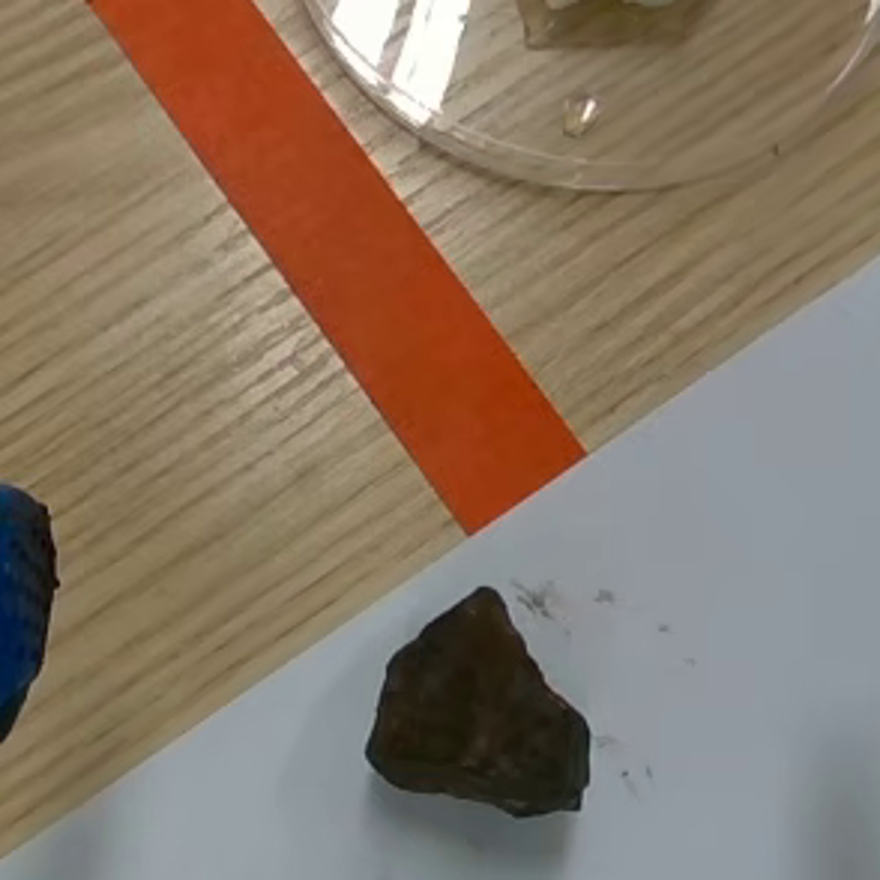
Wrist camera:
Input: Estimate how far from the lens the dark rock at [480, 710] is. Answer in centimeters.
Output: About 13.4 cm
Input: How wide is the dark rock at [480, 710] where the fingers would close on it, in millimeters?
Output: About 24 mm
